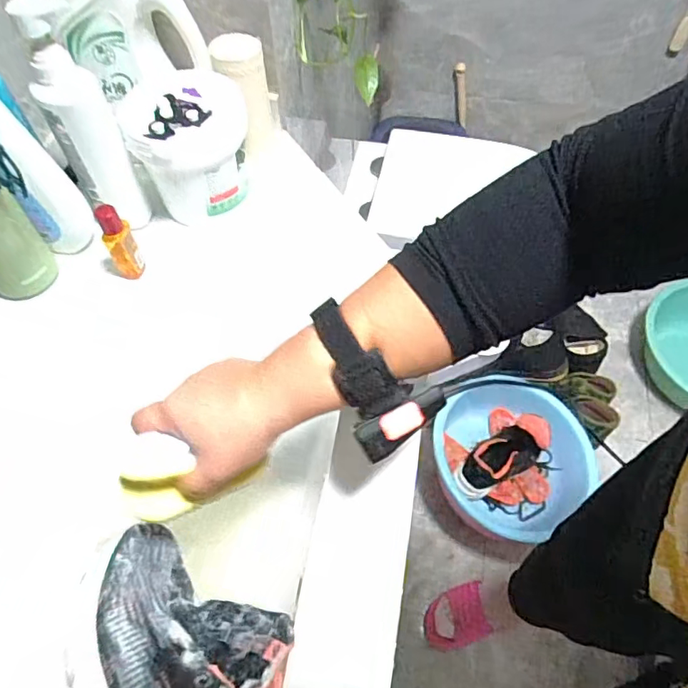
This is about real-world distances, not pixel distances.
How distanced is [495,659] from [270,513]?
2.576ft

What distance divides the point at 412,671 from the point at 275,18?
3.711 feet

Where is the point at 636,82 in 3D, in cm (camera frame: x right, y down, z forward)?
(76.8, -68.7, 141.2)

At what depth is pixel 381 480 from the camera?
1.517 feet

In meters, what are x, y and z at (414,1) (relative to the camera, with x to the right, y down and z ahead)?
(0.168, -0.818, 1.285)

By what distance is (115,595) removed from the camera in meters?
0.390

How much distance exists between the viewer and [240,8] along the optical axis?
2.019 ft

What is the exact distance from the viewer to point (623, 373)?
55.96 inches

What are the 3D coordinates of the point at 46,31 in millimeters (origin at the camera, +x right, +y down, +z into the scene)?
(-257, -270, 464)

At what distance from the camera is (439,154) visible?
4.066 feet

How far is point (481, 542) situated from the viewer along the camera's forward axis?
120.6cm

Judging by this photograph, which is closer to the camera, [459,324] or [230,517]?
[459,324]

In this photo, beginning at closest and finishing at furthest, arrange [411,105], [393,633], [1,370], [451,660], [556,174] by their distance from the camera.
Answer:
1. [556,174]
2. [393,633]
3. [1,370]
4. [451,660]
5. [411,105]

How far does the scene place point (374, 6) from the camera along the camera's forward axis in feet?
4.109

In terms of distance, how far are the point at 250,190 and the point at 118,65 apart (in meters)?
0.190

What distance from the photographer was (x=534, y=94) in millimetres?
1470

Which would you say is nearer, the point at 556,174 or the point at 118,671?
the point at 556,174

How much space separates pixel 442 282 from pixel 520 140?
1422 millimetres

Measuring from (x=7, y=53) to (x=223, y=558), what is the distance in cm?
58.0

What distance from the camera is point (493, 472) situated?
114.7 centimetres

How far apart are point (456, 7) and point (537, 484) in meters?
1.159

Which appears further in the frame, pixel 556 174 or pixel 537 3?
pixel 537 3

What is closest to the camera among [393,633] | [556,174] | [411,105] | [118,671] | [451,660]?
[556,174]
